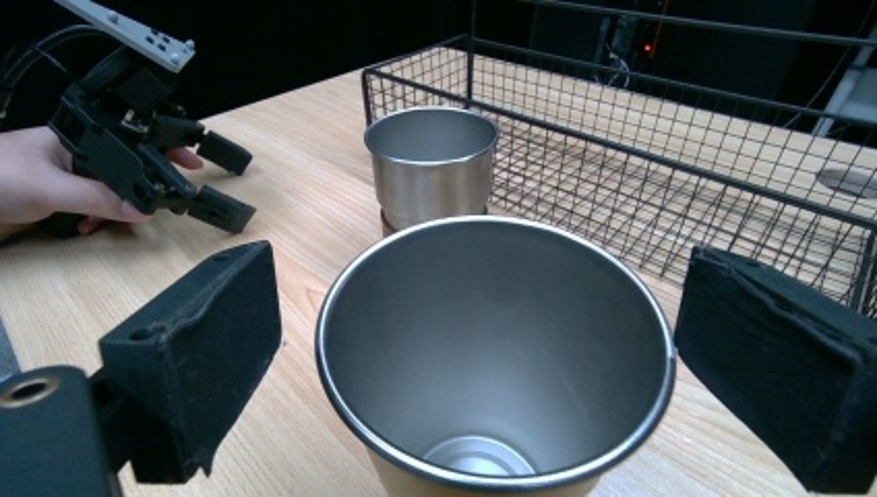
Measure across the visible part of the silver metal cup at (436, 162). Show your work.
Actual size: about 6.6 cm
Endpoints: (375, 174), (493, 151)
Size in the image = sqrt((493 - 375)^2 + (174 - 151)^2) = 120 px
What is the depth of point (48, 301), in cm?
28.2
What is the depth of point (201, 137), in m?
0.380
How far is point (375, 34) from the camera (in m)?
1.361
